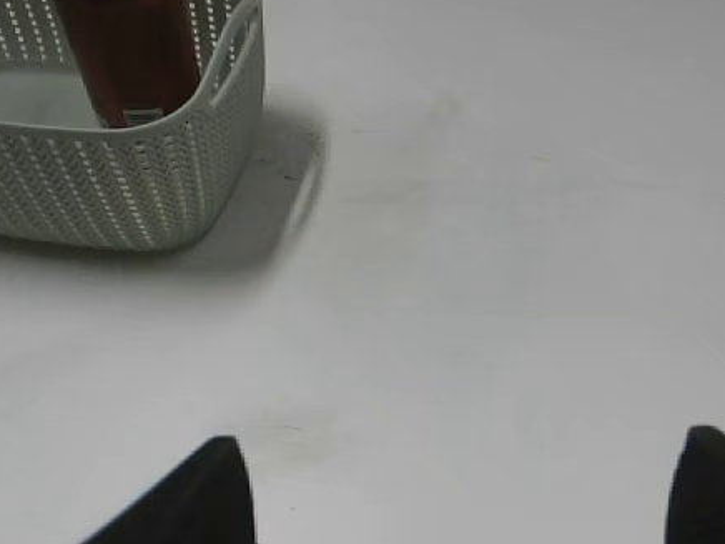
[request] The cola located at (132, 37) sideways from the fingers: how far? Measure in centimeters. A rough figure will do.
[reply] Close to 14cm left.
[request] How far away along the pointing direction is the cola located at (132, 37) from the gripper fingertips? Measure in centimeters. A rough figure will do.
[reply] 28cm from the fingertips.
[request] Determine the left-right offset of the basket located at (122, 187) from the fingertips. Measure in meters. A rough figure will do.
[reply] 0.14m left, roughly.
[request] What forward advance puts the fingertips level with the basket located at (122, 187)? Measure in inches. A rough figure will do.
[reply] About 10in along the axis.
